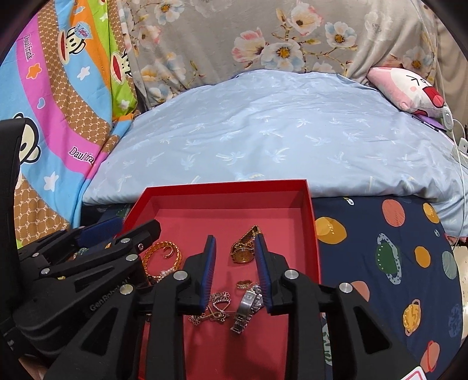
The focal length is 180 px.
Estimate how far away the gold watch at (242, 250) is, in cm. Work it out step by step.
Real size ≈ 4.0 cm
Edges: (239, 264), (247, 231)
Size in the image = sqrt((247 - 239)^2 + (264 - 231)^2) = 34 px
Depth = focal length * real size / size in the image = 180 * 4.0 / 34 = 21.2 cm
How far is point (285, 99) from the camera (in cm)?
52.6
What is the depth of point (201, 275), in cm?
8.1
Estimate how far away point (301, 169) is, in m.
0.250
